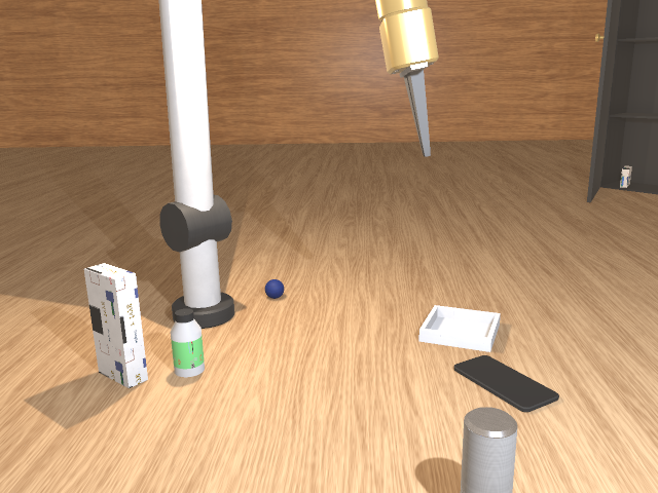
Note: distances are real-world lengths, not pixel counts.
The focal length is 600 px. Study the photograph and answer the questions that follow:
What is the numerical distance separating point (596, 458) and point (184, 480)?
0.517 metres

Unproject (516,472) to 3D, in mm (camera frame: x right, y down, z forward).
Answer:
(230, 278, 731)

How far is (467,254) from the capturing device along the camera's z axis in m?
1.599

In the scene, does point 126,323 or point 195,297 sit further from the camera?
point 195,297

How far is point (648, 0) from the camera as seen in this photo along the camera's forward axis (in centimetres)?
231.4

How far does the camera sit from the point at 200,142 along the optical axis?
1.094m

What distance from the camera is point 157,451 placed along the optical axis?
788mm

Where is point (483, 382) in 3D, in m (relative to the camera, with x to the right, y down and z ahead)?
(0.241, 0.212, 0.927)

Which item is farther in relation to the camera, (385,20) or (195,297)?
(195,297)

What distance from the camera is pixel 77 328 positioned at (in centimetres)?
118.1

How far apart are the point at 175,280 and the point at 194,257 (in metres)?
0.320

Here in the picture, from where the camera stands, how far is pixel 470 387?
0.929m

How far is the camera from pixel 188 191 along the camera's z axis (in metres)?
1.110

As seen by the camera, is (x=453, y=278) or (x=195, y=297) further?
(x=453, y=278)

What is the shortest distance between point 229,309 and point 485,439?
703mm

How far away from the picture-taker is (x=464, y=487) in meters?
0.622

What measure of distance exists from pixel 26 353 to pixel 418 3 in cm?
89.1

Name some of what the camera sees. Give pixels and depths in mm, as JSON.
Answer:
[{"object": "phone", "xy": [506, 383], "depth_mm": 923}, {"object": "box", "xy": [116, 324], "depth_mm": 923}, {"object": "tray", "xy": [461, 325], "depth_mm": 1150}, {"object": "bottle", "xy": [187, 344], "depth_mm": 964}]
